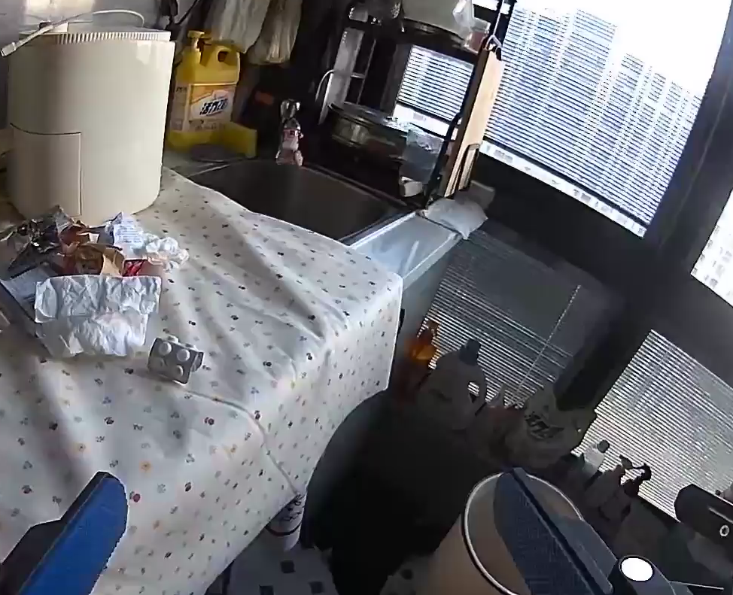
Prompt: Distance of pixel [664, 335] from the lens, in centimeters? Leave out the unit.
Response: 95.7

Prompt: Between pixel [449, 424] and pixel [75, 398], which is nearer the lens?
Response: pixel [75, 398]

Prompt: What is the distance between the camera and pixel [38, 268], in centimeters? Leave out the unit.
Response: 37.6

